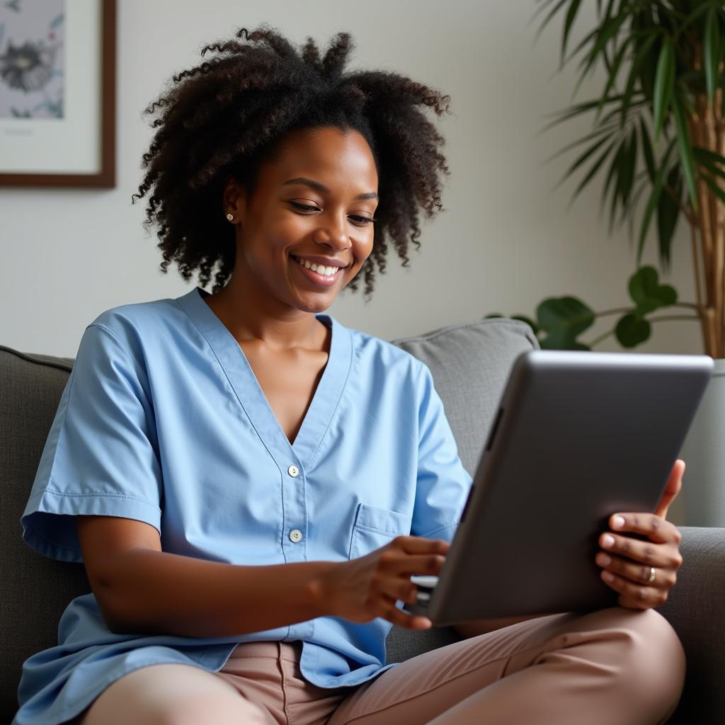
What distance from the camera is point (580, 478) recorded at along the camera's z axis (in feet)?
2.94

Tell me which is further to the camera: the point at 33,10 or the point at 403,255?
the point at 33,10

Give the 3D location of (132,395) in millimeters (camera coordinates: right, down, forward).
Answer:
(-265, 38, 1158)

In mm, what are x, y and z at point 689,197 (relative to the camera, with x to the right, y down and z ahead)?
(718, -362, 2211)

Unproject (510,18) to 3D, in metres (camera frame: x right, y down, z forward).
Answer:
(0.33, -0.77, 2.26)

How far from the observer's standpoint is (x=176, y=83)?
4.89ft

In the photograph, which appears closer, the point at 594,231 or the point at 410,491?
the point at 410,491

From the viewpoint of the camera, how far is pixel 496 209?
2.27 metres

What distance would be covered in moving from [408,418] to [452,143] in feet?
3.53

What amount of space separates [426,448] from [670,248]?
115 centimetres

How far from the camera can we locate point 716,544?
117cm

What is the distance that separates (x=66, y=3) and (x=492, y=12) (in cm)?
93

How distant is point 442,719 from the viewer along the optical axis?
96 centimetres

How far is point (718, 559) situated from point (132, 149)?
5.00 feet

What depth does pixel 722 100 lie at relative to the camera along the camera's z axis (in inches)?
80.4

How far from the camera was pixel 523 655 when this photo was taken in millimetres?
1034

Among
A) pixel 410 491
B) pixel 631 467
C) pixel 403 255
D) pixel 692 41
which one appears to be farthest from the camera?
pixel 692 41

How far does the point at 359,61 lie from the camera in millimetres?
2205

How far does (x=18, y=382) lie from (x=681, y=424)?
2.77ft

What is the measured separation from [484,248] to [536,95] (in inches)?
14.4

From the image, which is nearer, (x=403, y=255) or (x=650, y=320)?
(x=403, y=255)

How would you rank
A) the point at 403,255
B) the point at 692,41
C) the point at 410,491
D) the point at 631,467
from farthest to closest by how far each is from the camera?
1. the point at 692,41
2. the point at 403,255
3. the point at 410,491
4. the point at 631,467

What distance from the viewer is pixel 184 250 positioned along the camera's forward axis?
1.49 m
